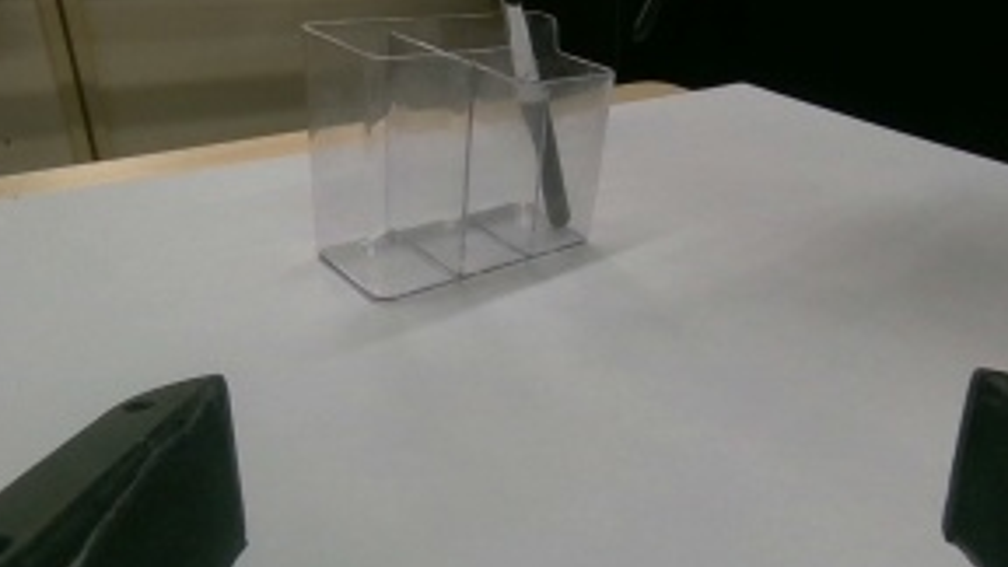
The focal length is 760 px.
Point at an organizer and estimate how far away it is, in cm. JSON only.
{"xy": [460, 148], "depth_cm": 30.5}
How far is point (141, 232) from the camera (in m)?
0.354
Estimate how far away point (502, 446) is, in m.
0.251
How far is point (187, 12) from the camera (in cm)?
135.9
